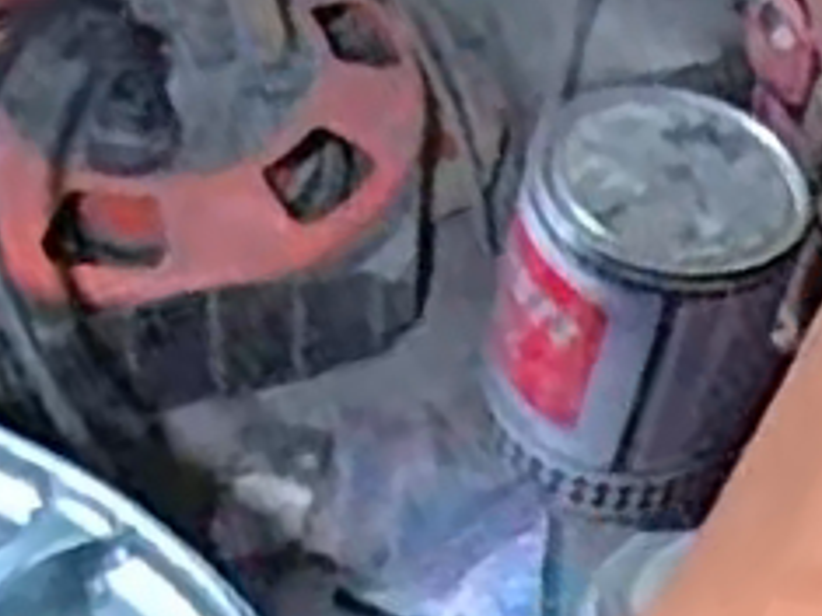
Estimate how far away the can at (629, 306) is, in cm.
78.4
